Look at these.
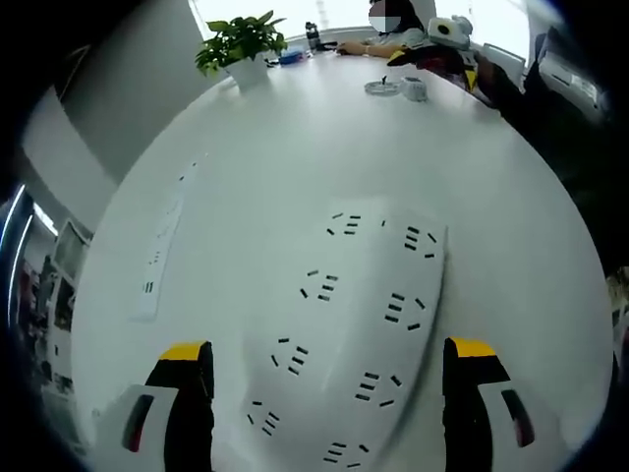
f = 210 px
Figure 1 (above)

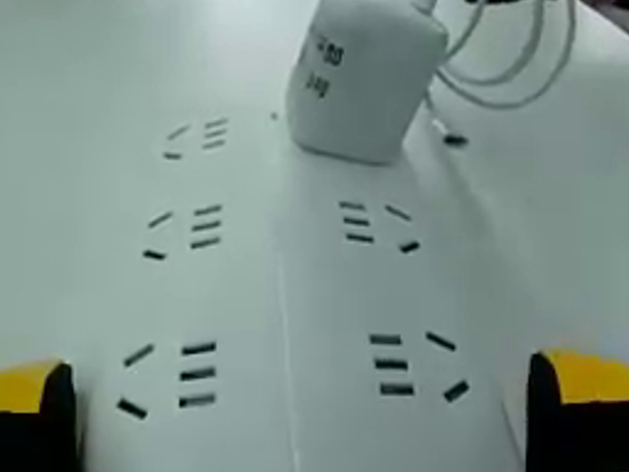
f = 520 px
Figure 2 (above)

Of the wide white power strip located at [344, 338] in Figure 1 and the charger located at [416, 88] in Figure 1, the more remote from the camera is the charger.
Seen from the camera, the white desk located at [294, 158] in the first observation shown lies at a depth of 23.5 centimetres.
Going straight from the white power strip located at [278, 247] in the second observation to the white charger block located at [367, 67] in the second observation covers 5.7 centimetres.
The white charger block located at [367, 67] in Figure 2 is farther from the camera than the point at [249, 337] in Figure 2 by 3.6 centimetres.
